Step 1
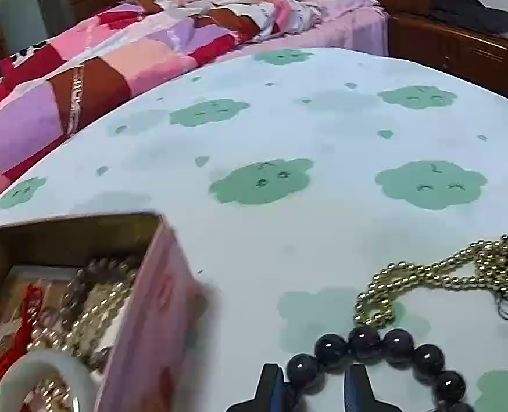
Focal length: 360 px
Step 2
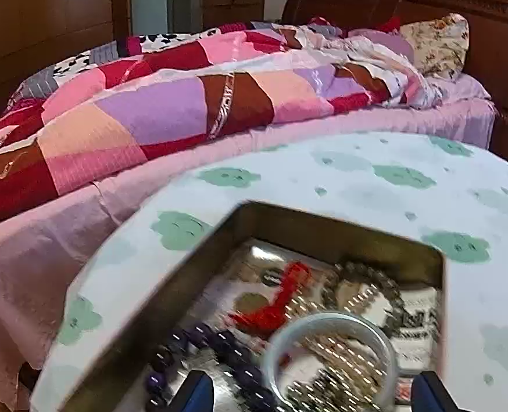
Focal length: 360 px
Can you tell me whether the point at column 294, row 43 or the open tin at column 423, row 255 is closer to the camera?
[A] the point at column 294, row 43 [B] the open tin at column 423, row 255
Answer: B
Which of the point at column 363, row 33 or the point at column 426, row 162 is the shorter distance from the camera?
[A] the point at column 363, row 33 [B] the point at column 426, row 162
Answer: B
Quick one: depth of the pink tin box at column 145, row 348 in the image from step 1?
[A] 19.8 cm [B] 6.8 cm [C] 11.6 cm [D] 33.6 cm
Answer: C
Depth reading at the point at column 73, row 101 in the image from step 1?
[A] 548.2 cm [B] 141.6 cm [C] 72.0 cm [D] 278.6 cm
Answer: C
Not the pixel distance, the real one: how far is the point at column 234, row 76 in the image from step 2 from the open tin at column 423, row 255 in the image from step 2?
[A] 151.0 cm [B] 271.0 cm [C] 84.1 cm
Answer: C
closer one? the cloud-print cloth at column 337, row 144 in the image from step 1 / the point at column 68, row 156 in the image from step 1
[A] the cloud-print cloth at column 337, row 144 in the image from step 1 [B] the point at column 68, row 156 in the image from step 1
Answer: A
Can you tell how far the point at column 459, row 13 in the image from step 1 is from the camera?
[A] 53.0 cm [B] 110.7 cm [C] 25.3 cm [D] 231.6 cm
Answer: B
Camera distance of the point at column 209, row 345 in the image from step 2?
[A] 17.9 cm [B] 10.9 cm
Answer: A
